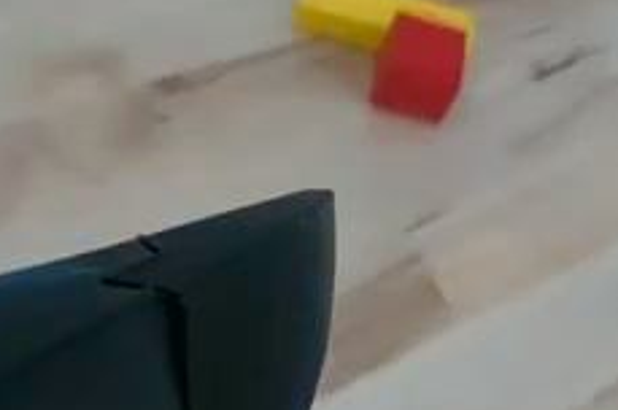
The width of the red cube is 0.033 m.
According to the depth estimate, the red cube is 0.339 m from the camera.
